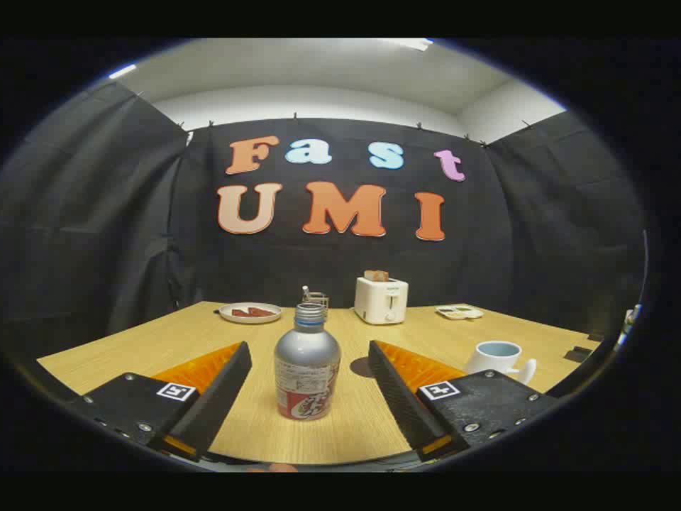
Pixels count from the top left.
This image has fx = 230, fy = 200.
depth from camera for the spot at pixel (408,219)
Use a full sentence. The camera sees the spot at pixel (408,219) at a depth of 34.2 inches.
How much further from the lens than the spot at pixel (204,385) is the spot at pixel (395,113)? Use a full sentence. The depth offset of the spot at pixel (395,113) relative to the spot at pixel (204,385) is 36.1 inches.
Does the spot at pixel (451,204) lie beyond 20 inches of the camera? Yes
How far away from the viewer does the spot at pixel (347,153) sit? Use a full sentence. The spot at pixel (347,153) has a depth from the camera of 34.1 inches.
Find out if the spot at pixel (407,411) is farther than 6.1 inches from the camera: No
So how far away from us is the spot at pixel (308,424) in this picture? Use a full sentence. From where the picture was taken, the spot at pixel (308,424) is about 7.4 inches away.
